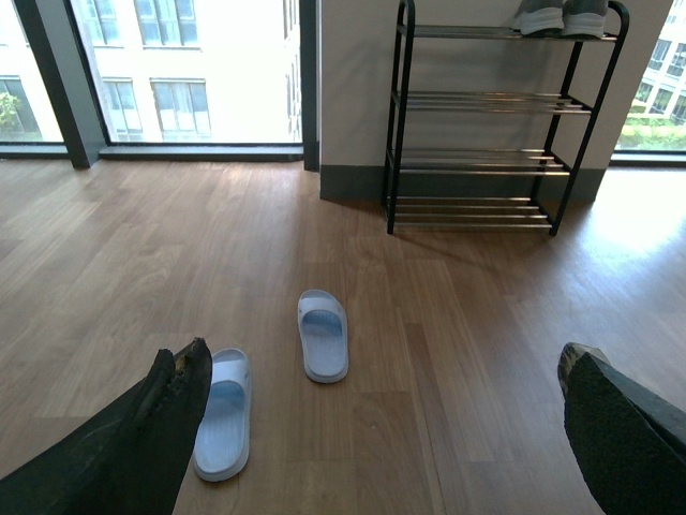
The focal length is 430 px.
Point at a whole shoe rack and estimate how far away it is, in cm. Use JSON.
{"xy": [427, 211], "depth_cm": 128.5}
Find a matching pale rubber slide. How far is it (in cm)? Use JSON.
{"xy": [323, 321], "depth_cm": 82.6}
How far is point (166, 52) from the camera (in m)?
1.568
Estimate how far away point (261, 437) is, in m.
0.652
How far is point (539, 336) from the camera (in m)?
0.822
